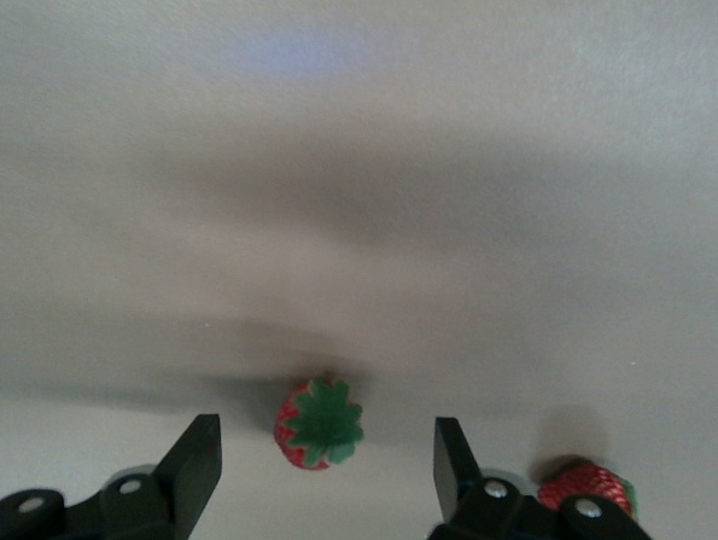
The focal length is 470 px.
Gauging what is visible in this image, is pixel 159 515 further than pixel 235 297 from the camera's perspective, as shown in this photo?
No

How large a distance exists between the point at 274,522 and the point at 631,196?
0.197 meters

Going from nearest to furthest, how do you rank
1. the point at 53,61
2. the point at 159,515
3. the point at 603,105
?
the point at 159,515
the point at 53,61
the point at 603,105

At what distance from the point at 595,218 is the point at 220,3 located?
0.139 meters

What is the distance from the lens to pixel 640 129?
0.500ft

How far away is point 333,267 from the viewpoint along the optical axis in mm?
161

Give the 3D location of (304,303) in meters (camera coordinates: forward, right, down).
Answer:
(0.165, -0.019, 0.012)

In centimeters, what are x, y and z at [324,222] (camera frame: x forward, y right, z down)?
(15.4, -1.1, -1.6)

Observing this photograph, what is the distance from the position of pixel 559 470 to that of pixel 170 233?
19.6 centimetres

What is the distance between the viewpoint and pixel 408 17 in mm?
130

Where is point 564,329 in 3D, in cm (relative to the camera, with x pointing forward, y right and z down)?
(18.3, 8.1, 2.3)

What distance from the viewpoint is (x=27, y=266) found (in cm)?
14.7

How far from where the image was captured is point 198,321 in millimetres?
163

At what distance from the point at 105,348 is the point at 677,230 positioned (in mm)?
210

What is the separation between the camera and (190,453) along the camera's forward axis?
129 millimetres

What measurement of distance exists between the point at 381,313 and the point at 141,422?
0.100 metres

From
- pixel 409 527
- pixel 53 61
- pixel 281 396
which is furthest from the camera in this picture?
pixel 409 527

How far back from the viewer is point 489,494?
108 mm

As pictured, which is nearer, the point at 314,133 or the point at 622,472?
the point at 314,133

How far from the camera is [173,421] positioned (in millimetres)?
179

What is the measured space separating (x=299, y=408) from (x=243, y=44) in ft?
0.382

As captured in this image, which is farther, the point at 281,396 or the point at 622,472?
the point at 622,472

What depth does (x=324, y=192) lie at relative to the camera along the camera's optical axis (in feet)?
0.490
